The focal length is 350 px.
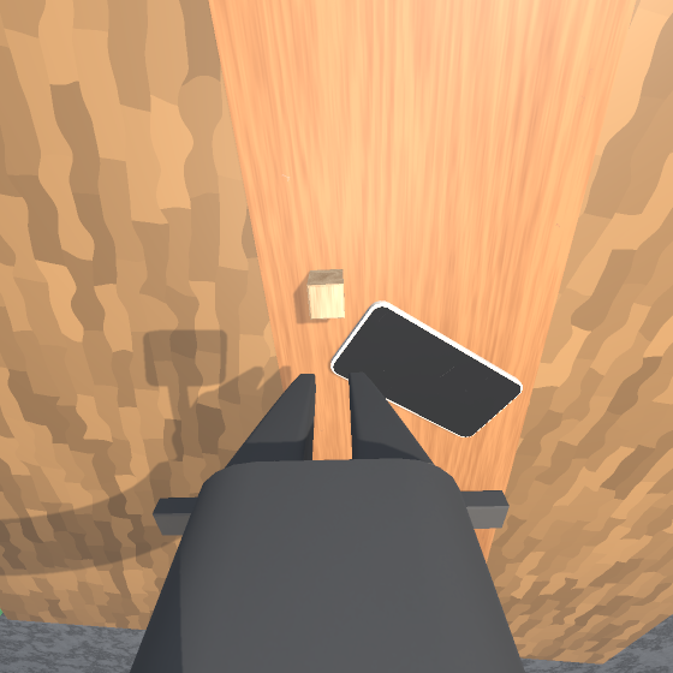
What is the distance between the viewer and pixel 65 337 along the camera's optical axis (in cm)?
29.0

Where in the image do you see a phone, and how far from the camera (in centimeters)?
(424, 370), 29.4 centimeters

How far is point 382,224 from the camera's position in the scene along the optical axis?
24.2 centimetres

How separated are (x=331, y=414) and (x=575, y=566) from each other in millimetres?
424

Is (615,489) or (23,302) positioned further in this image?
(615,489)

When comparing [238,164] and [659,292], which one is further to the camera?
[659,292]

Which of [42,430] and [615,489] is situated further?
[615,489]

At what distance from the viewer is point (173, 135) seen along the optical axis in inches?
8.51

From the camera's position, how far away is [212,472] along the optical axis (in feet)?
1.229

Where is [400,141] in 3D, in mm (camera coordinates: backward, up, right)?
(-216, 122, 40)

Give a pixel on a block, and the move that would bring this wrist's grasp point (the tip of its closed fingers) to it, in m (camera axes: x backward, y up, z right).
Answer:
(326, 293), offset (-0.071, 0.050, -0.005)

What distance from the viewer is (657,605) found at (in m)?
0.516

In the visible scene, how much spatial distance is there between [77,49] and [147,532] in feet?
1.575

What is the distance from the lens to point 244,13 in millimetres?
187

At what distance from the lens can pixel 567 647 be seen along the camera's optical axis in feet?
1.945

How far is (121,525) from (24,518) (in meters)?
0.115

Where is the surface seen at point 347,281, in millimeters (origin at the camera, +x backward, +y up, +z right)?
(-263, 42, 9)

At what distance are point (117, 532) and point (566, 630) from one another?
0.700 metres

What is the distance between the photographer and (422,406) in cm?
31.4
